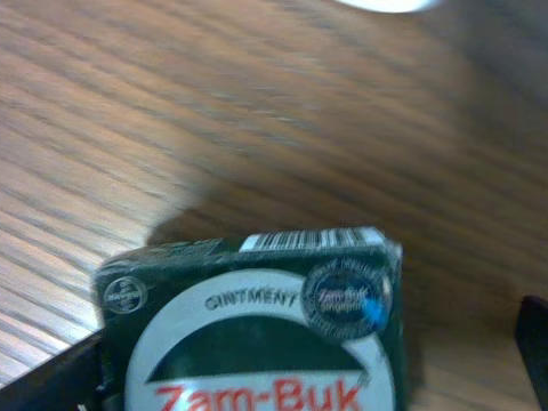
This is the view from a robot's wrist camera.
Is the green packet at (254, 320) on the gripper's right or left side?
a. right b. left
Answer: b. left
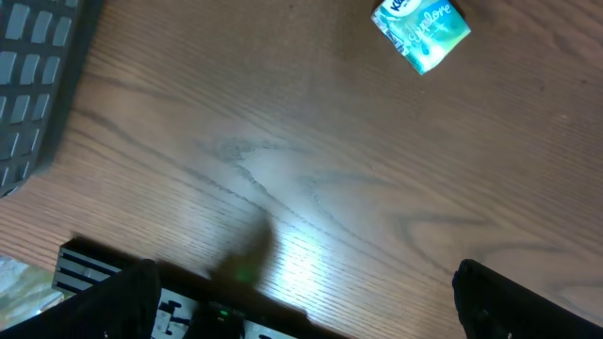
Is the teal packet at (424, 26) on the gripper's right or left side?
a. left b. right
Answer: b. right
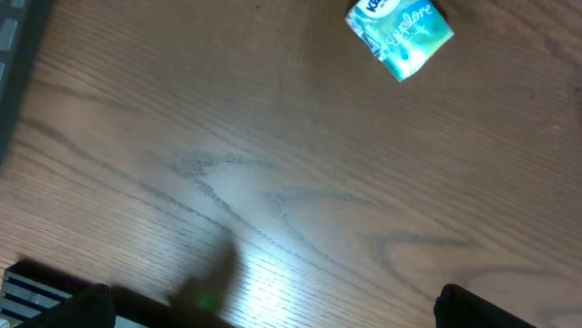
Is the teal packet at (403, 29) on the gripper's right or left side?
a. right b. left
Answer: a. right
